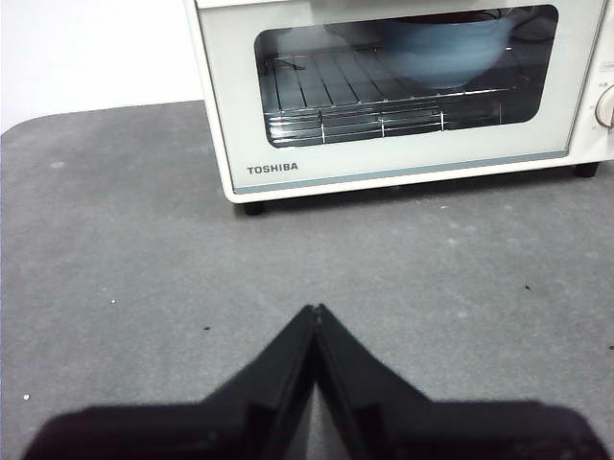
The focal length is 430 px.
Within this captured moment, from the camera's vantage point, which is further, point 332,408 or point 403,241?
point 403,241

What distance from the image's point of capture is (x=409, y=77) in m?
0.328

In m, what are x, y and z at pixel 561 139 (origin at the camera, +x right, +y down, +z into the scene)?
(0.207, -0.077, 0.367)

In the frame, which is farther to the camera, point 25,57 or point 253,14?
point 25,57

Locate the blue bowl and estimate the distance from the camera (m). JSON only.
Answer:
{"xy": [443, 48], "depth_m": 0.319}

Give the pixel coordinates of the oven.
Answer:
(402, 95)

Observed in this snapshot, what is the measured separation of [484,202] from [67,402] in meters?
0.343

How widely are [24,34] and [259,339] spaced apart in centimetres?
59.7

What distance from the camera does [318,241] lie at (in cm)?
35.2

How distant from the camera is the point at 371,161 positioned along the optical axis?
1.178 ft

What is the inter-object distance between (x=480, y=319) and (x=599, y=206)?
183 mm

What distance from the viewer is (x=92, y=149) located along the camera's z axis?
54.6 centimetres

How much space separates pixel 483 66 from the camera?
1.080 feet

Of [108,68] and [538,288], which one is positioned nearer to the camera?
[538,288]

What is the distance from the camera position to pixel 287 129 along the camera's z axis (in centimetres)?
33.7

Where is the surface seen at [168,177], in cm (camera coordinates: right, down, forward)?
(-15.6, -5.7, 46.6)

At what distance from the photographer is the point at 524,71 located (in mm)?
333

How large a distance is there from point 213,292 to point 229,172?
100mm

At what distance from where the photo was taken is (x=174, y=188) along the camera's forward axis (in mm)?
446

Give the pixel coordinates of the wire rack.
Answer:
(385, 104)
